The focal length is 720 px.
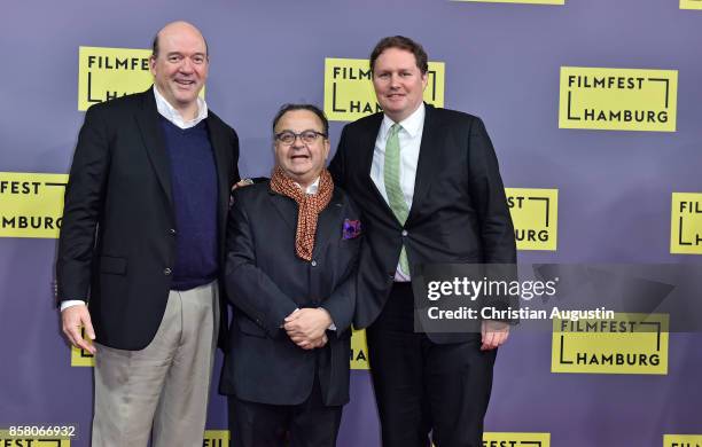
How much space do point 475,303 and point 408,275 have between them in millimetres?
223

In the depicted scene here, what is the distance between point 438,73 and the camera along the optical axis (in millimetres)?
2846

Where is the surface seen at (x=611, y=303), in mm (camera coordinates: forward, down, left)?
(2922, 323, -1057)

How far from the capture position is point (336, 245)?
207 cm

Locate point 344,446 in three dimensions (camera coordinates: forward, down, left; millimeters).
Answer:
(2953, 913, 26)

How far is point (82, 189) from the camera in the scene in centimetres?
201

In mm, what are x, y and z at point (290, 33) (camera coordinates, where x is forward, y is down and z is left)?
(2795, -736, 233)

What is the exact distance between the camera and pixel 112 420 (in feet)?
7.02

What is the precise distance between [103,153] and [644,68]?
2104 mm

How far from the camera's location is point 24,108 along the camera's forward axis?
2727mm

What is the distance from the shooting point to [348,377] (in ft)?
6.89

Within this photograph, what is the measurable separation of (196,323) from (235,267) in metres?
0.26

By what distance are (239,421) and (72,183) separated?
822 millimetres

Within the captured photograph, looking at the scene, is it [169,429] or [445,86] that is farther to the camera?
[445,86]

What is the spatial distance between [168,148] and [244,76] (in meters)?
0.78

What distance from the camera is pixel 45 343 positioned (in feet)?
9.21

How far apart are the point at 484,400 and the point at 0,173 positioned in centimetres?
195

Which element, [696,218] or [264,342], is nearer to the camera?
[264,342]

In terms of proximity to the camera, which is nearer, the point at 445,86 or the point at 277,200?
the point at 277,200

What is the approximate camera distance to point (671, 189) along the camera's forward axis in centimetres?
292

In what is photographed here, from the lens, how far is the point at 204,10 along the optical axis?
2.77 m
